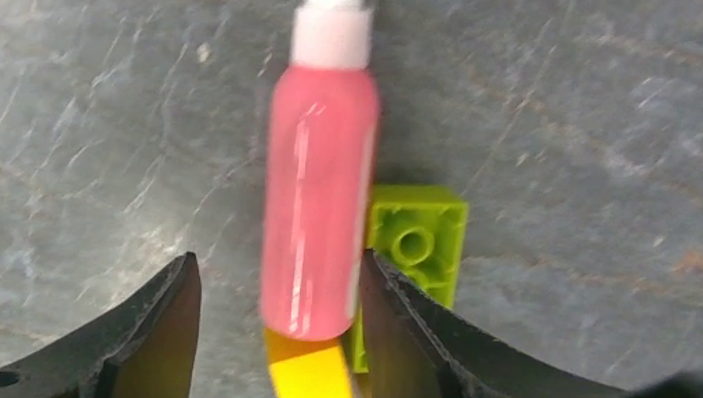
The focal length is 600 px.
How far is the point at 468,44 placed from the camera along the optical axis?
0.205m

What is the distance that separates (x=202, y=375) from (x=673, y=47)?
209mm

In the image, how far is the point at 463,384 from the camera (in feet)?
0.239

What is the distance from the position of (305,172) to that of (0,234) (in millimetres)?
107

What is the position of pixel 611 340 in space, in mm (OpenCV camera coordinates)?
(108, 60, 264)

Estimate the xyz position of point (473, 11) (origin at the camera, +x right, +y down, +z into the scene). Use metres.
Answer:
(0.039, -0.061, 0.201)

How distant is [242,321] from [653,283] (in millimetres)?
168

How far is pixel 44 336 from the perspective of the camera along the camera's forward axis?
0.674 ft

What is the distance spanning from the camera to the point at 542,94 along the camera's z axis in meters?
0.217

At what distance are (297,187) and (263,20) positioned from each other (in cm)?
5.5

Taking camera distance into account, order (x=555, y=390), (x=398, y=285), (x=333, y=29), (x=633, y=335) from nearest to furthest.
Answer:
1. (x=555, y=390)
2. (x=398, y=285)
3. (x=333, y=29)
4. (x=633, y=335)

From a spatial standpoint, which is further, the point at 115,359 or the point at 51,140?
the point at 51,140

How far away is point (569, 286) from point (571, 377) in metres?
0.179

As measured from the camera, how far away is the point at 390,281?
122mm

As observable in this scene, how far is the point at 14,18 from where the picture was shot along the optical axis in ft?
0.554

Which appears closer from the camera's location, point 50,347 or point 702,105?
point 50,347

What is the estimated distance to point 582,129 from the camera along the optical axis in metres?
0.225

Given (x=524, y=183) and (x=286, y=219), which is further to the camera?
(x=524, y=183)

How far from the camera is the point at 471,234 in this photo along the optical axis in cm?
23.0

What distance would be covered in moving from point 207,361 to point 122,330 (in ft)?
0.463

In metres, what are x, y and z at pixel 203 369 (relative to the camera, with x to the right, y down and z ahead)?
(-0.057, 0.066, 0.225)

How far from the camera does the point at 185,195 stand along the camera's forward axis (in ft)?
0.656

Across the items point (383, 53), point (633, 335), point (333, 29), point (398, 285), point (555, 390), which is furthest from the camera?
point (633, 335)
